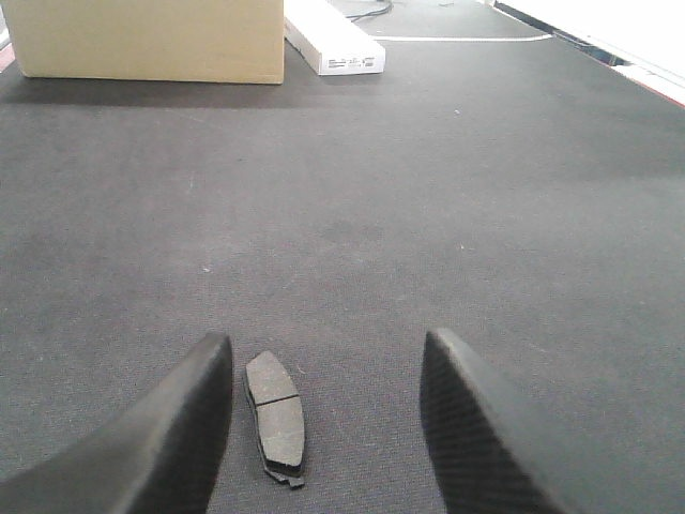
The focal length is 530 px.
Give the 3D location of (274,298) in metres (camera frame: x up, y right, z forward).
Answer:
(-0.061, -0.052, 0.496)

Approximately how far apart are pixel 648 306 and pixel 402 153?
378 mm

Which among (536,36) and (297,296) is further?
(536,36)

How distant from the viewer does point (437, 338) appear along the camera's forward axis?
0.121 meters

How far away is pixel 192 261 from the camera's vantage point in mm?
534

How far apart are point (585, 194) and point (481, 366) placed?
0.682 meters

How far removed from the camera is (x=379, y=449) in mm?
372

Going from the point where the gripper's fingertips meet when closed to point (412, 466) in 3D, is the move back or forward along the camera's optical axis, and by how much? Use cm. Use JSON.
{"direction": "forward", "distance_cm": 24.3}

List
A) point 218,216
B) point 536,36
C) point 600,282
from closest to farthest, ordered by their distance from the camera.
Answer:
point 600,282, point 218,216, point 536,36

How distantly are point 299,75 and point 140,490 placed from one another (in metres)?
1.036

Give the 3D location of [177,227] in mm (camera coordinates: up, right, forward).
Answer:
(6, -168, 583)

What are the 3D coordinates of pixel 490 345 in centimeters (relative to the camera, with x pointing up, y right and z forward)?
(-9.8, 14.0, 46.1)

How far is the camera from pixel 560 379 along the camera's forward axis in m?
0.434

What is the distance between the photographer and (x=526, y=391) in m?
0.421

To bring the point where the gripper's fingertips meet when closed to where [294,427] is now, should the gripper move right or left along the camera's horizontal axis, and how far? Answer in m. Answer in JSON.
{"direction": "left", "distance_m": 0.024}

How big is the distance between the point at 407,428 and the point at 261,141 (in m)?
0.507

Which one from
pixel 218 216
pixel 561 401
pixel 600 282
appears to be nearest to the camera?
pixel 561 401

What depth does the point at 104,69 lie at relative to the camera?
0.931 metres

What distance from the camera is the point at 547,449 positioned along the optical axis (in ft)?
0.243

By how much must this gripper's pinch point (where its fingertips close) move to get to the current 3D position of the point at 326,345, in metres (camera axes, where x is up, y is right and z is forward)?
(-0.065, -0.002, 0.329)

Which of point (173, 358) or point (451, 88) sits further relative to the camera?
point (451, 88)

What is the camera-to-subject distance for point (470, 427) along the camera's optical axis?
90 millimetres

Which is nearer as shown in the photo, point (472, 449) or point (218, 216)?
point (472, 449)

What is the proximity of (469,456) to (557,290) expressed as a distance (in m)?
0.483

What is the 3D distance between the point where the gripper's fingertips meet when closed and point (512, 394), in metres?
0.044

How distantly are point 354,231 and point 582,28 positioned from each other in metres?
1.114

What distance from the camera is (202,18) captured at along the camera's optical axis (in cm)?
90.0
